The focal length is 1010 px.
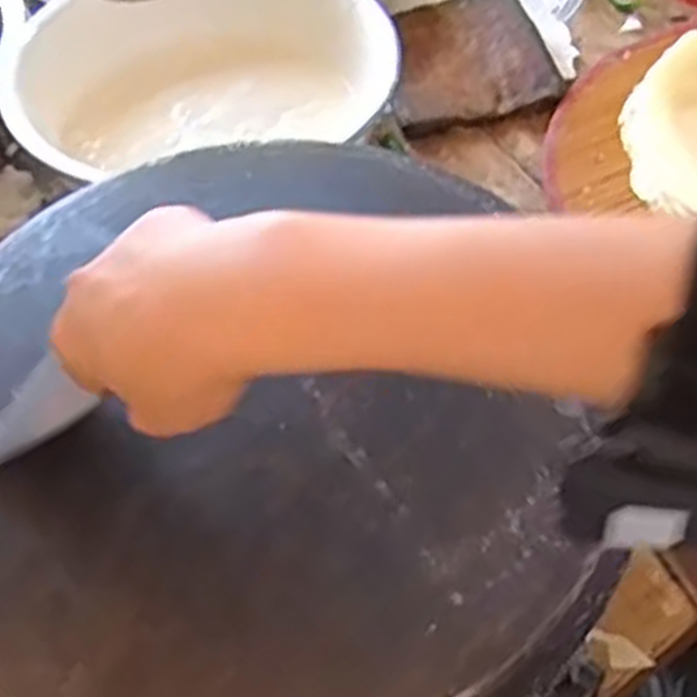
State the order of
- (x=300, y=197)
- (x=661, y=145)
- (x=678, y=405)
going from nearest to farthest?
1. (x=678, y=405)
2. (x=300, y=197)
3. (x=661, y=145)

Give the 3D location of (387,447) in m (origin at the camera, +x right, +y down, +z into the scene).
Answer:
(0.018, 0.046, 0.484)

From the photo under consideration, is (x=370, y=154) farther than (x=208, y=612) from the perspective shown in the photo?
Yes

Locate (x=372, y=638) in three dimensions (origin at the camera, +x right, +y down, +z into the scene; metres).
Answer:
(0.010, 0.121, 0.433)

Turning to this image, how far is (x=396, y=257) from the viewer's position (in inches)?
11.69

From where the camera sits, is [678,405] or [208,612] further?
[208,612]

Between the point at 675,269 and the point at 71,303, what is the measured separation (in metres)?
0.21

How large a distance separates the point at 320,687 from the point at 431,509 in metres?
0.09

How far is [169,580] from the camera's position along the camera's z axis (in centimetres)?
45.4

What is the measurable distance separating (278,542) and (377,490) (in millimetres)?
51

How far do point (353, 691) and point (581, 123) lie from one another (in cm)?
54.0

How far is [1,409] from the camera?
520 mm

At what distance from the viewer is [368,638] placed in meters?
0.43

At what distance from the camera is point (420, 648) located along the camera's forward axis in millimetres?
430

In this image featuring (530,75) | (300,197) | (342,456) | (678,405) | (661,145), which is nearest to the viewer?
(678,405)

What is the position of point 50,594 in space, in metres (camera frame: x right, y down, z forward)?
(-0.130, 0.107, 0.458)

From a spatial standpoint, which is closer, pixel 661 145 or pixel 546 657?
pixel 546 657

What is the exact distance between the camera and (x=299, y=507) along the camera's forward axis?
46.7 cm

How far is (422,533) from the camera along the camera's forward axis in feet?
1.50

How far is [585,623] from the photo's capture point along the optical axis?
444mm

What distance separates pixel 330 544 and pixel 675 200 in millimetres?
421

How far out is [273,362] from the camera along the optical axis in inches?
12.07

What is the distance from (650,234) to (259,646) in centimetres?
24.8
